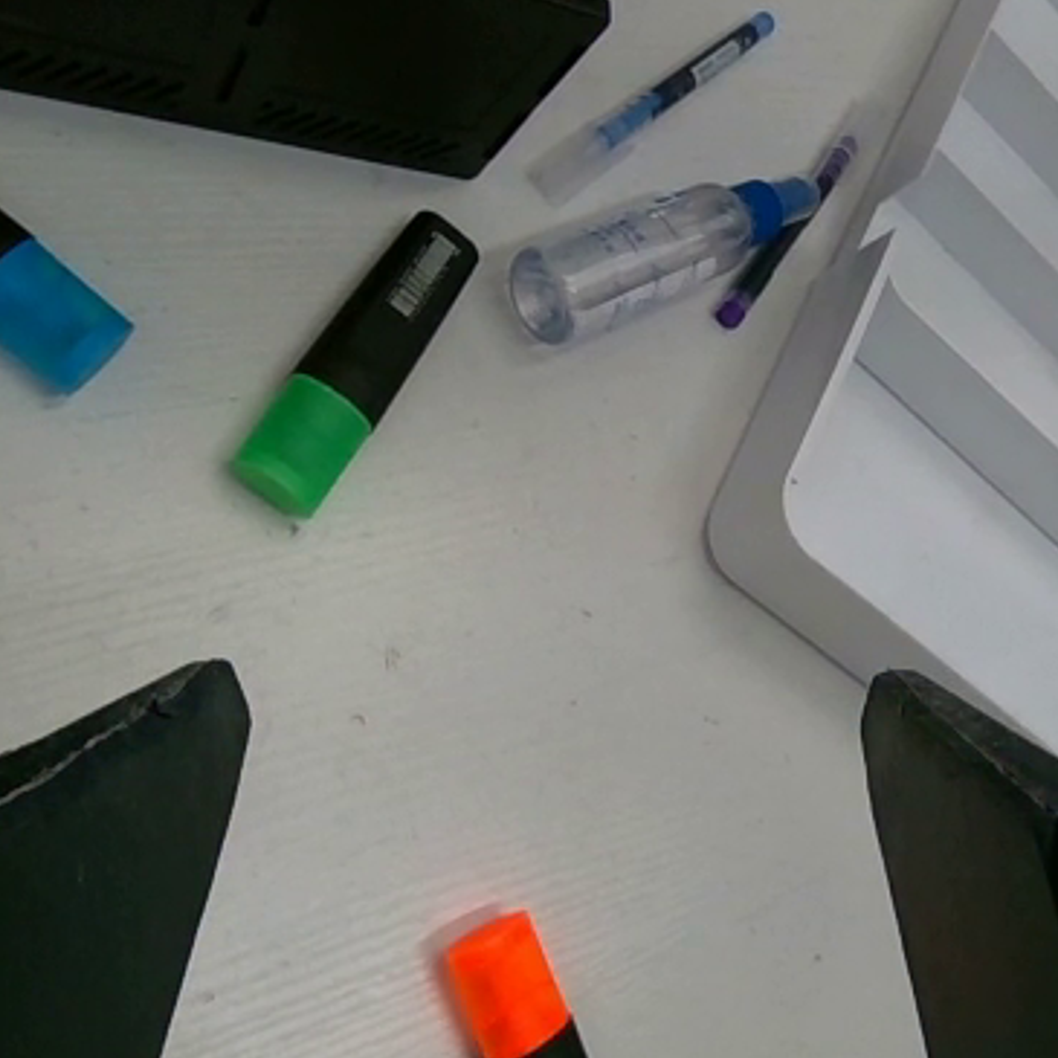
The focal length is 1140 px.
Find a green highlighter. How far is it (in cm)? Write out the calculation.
Pixel: (355, 366)
Opposite edges: (318, 335), (399, 391)
Size in the image = √((399 - 318)² + (391 - 335)²) = 98 px
Actual size ≈ 2.7 cm
Distance = focal length × actual size / size in the image = 1140 × 2.7 / 98 = 31.4 cm
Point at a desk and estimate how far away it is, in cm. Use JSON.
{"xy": [123, 613], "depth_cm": 29.0}
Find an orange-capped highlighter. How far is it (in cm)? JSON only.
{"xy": [529, 1047], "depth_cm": 30.5}
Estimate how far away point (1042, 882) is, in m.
0.09
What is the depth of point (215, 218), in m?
0.32
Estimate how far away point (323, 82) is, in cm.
31.1
